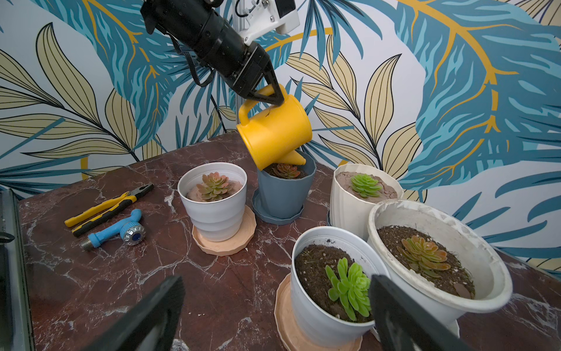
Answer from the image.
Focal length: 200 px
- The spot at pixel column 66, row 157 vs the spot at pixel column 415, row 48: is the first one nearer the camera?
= No.
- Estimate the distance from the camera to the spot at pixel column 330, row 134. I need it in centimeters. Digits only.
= 62.7
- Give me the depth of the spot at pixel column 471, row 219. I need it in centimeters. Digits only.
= 44.8
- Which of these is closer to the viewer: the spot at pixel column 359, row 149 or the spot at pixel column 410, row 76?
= spot at pixel column 410, row 76
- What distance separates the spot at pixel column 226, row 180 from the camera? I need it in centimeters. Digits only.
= 35.7
